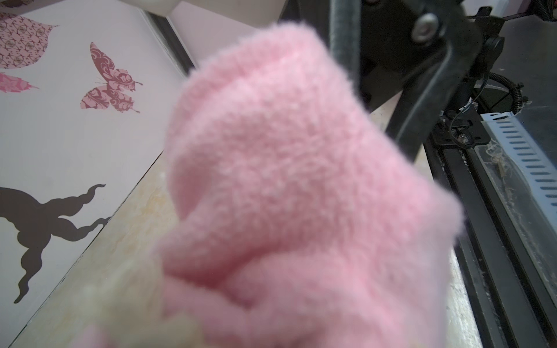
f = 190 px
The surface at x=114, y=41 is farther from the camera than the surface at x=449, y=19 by 51.7cm.
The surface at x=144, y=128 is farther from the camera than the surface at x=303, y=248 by 59.2cm.
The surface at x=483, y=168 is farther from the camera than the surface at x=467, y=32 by 21.9cm.
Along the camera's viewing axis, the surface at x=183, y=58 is 76.2cm out.
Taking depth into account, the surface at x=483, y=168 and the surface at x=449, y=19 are 33.0cm apart.
